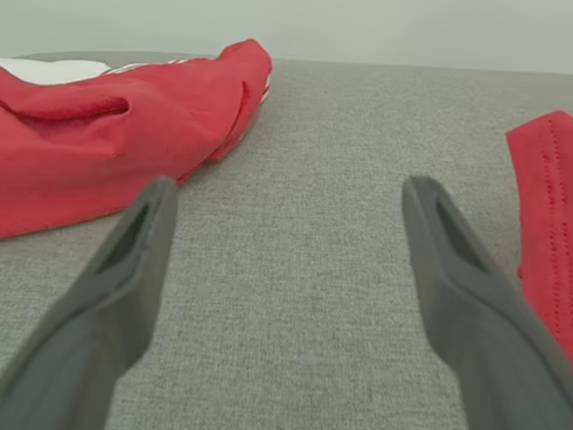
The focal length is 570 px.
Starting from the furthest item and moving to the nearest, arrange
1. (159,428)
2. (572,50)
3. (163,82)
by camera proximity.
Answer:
(572,50)
(163,82)
(159,428)

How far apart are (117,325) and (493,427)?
0.166 ft

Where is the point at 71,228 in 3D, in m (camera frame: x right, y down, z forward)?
(-0.097, 0.006, 0.261)

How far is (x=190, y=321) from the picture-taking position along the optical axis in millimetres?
223

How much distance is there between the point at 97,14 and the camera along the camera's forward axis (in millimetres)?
594

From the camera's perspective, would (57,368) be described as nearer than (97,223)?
Yes

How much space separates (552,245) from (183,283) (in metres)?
0.140

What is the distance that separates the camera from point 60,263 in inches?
9.67

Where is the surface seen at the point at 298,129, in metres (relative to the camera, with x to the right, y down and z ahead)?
(0.007, -0.051, 0.334)

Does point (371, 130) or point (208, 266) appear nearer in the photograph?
point (208, 266)

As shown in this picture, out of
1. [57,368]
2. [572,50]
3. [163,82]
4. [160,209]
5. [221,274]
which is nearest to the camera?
[57,368]

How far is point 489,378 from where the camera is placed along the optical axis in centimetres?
7.1

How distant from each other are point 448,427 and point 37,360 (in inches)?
6.14

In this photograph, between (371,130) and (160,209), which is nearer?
(160,209)

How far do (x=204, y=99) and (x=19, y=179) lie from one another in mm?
98

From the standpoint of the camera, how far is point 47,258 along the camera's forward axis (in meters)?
0.248

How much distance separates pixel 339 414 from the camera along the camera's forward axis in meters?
0.197

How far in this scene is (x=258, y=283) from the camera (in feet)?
0.777

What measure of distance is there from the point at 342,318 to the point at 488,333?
0.500 ft

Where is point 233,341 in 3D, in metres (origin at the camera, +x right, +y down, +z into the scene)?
(-0.019, 0.046, 0.217)

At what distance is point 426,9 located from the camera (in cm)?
57.8

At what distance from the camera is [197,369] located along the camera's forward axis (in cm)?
20.8

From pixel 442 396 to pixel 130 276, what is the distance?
0.147 metres
